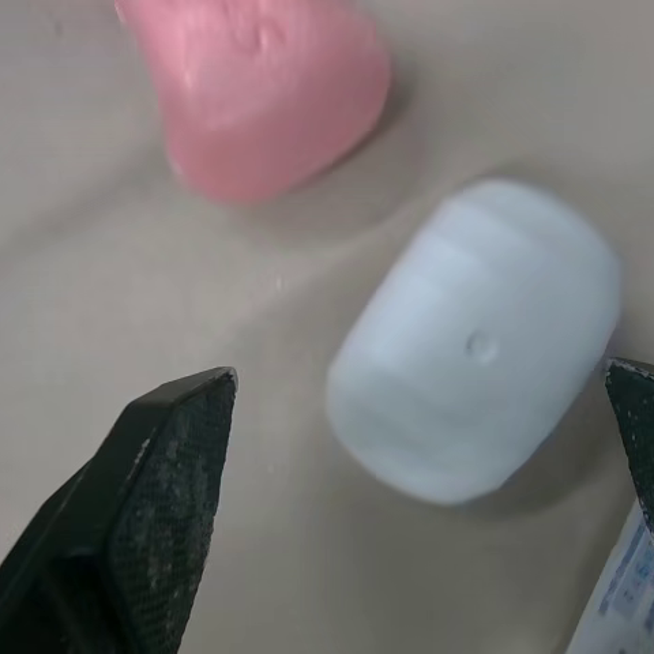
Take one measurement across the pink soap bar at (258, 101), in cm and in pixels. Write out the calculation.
Real size ~ 4.3 cm
Endpoints: (160, 101), (384, 101)
Apparent size = 384 - 160 = 224 px
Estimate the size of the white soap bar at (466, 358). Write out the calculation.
Real size ~ 6.2 cm
Endpoints: (383, 481), (569, 209)
Apparent size = sqrt((569 - 383)**2 + (481 - 209)**2) = 330 px
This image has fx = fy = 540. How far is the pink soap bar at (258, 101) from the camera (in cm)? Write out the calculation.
Depth = focal length * real size / apparent size = 540 * 4.3 / 224 = 10.4 cm
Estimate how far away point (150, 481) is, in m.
0.064
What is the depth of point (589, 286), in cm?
9.9
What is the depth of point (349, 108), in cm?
10.3
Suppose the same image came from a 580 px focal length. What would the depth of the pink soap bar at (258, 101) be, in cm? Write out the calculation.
Depth = focal length * real size / apparent size = 580 * 4.3 / 224 = 11.1 cm
